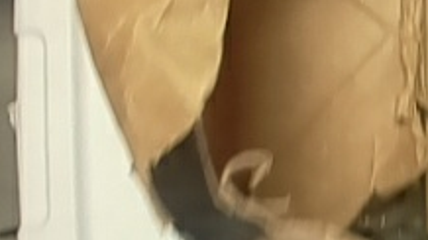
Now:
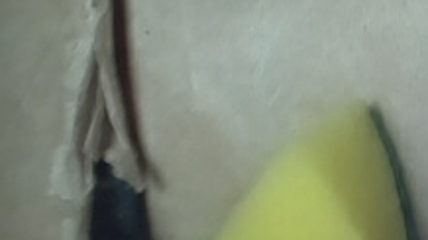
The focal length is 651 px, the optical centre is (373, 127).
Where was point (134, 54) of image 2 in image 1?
[426, 56]
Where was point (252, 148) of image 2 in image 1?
out of view
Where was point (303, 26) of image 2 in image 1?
out of view
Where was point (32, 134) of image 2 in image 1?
[357, 93]
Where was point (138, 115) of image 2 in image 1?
[424, 86]
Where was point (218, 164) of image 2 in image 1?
out of view
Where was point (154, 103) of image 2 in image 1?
out of view
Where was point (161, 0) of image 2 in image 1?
out of view
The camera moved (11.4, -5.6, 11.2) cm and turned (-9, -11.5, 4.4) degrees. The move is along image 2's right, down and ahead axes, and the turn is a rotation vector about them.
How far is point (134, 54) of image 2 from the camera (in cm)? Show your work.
In image 1: (426, 56)
Lens distortion: small
With the camera's turn undone = (426, 56) rotated by (9, 11.5, -4.4) degrees = (555, -65)
Parallax in x = 555 - 134 = 421 px
Pixels from centre = 555 - 373 = 182 px
Depth = (focal length * move right - pixels from centre * move ahead) / parallax = (651 * 11.4 - 182 * 11.2) / 421 = (7421.4 - 2038.4) / 421 = 5383 / 421 = 12.8 cm
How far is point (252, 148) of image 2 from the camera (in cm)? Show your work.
In image 1: out of view, so can't triangulate
Depth by eye ~ 12.3 cm
